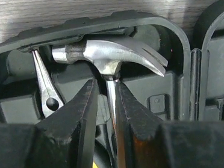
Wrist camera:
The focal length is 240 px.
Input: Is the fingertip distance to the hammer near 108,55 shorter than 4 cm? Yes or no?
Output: Yes.
